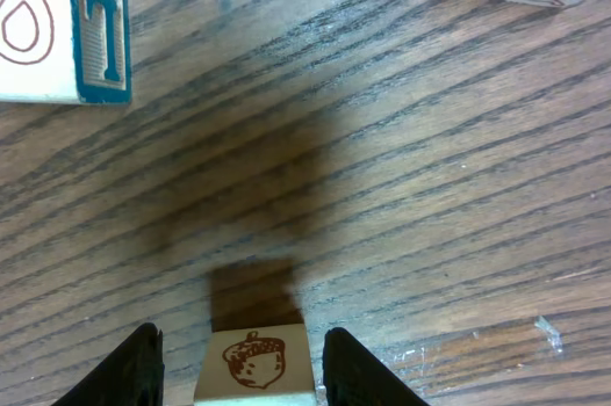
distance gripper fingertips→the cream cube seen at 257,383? 9 mm from the fingertips.
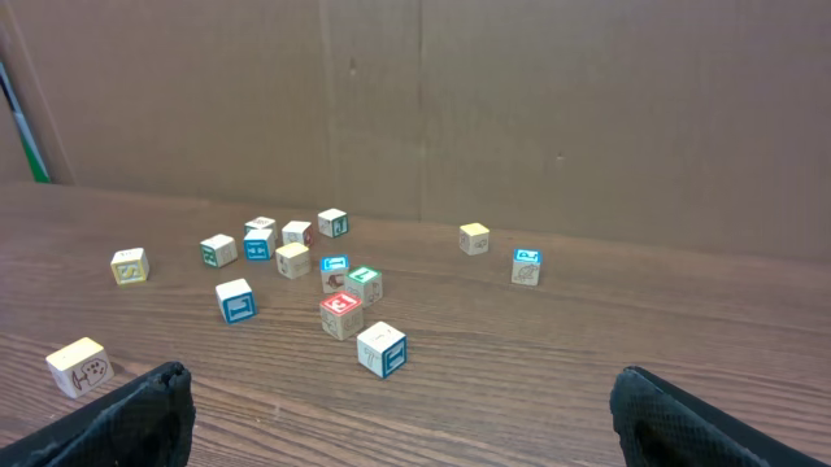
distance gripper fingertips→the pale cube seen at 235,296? 368 mm from the fingertips.
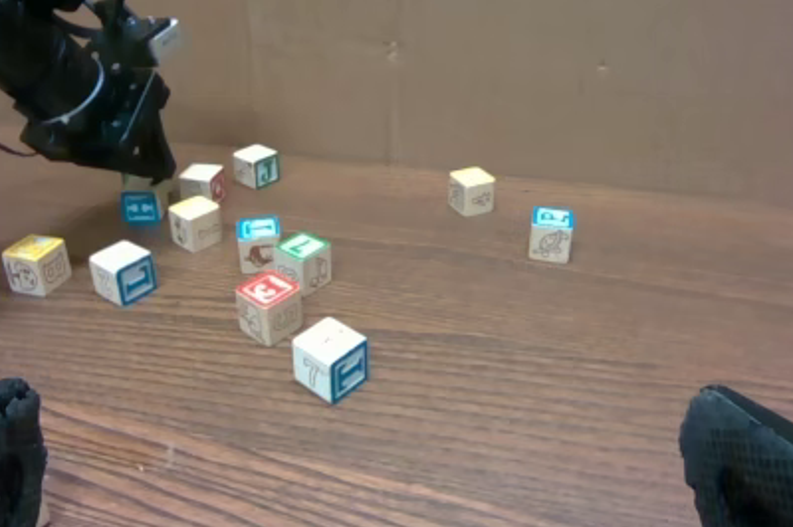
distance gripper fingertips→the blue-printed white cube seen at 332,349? 263 mm from the fingertips.
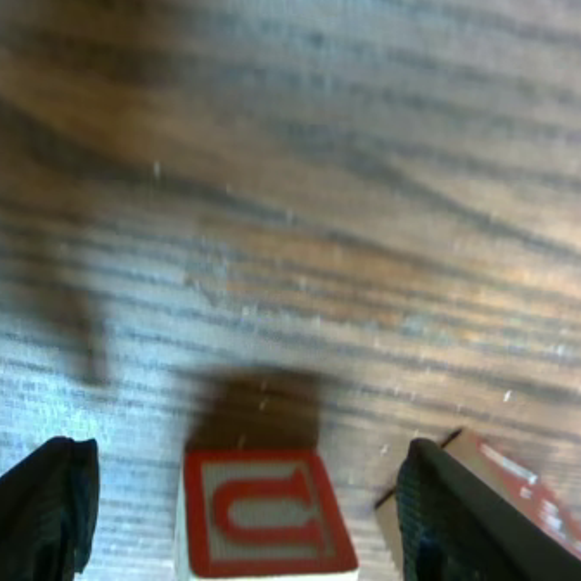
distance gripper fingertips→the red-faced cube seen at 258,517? 16 mm from the fingertips.
